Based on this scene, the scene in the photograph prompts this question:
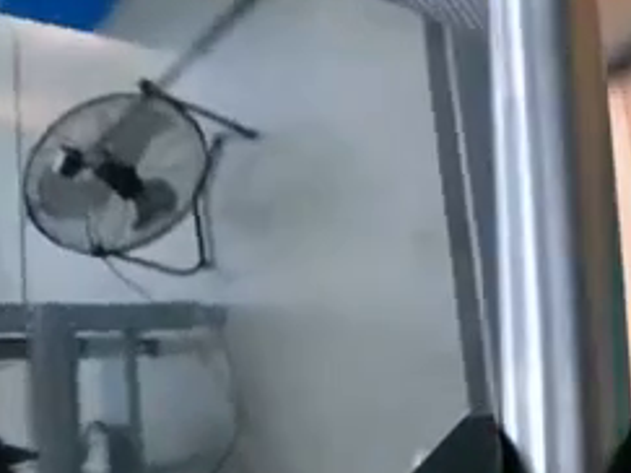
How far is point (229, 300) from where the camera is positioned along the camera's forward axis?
9.728 ft

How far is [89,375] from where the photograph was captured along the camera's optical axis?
303.5 centimetres

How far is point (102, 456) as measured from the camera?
116.25 inches

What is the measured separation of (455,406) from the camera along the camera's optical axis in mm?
1925

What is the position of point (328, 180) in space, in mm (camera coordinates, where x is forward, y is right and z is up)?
(2491, 49, 157)

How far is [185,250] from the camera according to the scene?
3.162 metres

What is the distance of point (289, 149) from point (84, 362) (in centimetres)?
104.7

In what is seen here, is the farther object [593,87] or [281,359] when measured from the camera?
[281,359]

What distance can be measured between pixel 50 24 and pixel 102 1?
0.272 metres

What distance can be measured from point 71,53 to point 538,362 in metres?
4.078

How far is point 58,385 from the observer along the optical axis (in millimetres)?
2764

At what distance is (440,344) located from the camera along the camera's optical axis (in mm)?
1993

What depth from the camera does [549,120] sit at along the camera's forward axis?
100mm

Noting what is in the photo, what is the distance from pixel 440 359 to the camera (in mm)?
1988

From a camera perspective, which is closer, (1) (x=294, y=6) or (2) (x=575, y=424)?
(2) (x=575, y=424)

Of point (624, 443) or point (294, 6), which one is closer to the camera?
point (624, 443)

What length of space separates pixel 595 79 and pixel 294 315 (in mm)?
2494

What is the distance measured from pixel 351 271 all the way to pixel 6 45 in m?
2.571

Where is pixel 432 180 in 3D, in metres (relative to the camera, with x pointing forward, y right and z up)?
(2.078, 0.292, 0.137)

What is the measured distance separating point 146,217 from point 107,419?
0.712m

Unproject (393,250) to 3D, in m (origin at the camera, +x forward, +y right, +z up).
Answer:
(2.186, 0.207, -0.038)
